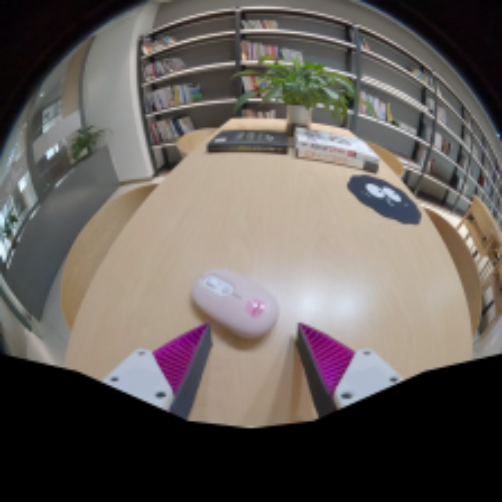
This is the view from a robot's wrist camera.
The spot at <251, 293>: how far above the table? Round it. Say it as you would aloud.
three centimetres
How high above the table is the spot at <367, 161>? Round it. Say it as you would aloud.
three centimetres
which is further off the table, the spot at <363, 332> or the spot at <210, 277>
the spot at <210, 277>
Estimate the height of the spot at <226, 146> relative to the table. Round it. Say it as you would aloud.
two centimetres
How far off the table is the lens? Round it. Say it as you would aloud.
twenty-one centimetres
